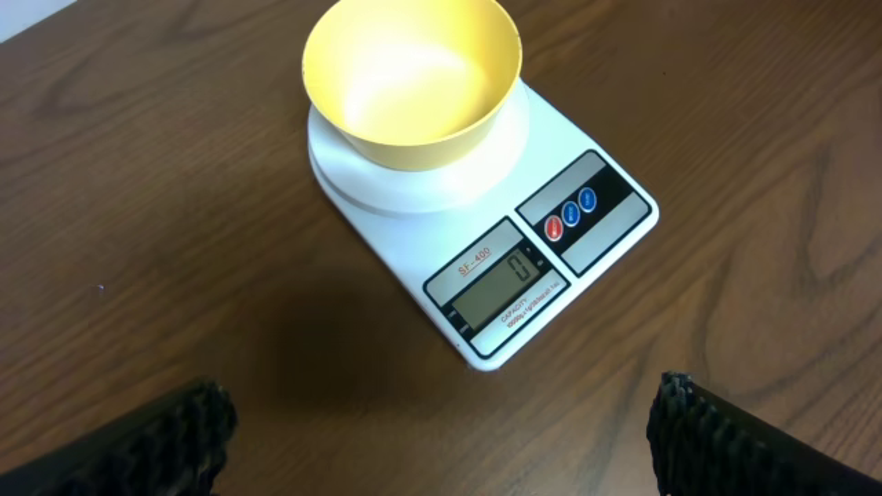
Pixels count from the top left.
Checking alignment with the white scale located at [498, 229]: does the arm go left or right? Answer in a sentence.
Relative to my fingers, the white scale located at [498, 229] is on my right.
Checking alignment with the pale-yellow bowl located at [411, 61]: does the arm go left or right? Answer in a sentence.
Relative to my fingers, the pale-yellow bowl located at [411, 61] is on my left.
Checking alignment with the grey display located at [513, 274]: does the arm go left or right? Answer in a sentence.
Relative to my fingers, the grey display located at [513, 274] is on my right.
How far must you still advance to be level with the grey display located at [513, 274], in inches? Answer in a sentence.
The fingertips would draw even with the grey display located at [513, 274] after a forward move of 6.1 in.
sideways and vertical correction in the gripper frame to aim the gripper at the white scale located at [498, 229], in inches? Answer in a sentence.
It's 1.3 in right and 1.4 in down in the gripper's frame.
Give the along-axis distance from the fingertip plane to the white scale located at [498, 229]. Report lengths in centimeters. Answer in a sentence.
In the pointing direction, the distance still to close between the jaws and the white scale located at [498, 229] is 17.4 cm.
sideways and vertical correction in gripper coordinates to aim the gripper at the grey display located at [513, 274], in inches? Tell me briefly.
Move the gripper 1.6 in right and 2.2 in down.
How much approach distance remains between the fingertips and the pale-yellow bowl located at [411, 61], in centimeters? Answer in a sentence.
The approach depth from the fingertips to the pale-yellow bowl located at [411, 61] is about 24.3 cm.
